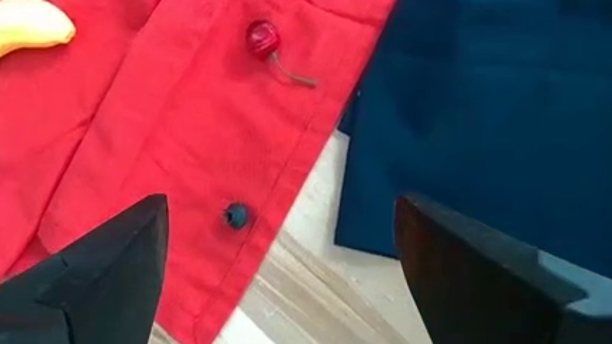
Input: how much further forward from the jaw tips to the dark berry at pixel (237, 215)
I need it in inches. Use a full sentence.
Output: The dark berry at pixel (237, 215) lies ahead of the gripper tips, along the gripper axis, by 5.6 in.
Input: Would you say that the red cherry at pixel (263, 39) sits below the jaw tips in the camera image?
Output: No.
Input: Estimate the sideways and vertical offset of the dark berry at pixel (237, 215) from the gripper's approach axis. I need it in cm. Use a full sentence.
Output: To center the dark berry at pixel (237, 215) on the tool axis, the gripper moves 1.4 cm to the left and 8.6 cm down.
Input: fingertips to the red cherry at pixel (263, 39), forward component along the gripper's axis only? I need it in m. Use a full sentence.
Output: Depth-wise, along the approach, the red cherry at pixel (263, 39) lies in front of the fingers by 0.196 m.
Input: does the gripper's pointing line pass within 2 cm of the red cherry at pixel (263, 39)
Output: Yes.
